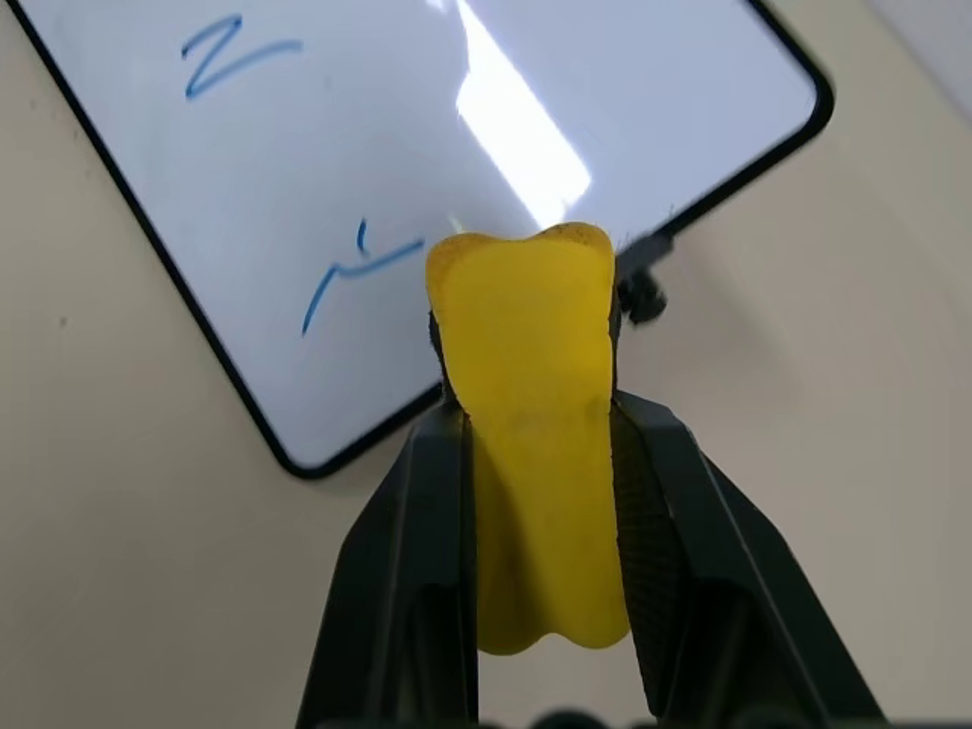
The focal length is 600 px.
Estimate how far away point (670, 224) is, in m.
0.179
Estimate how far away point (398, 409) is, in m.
0.201
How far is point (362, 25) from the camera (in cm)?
20.2
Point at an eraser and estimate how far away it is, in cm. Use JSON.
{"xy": [535, 442], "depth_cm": 9.0}
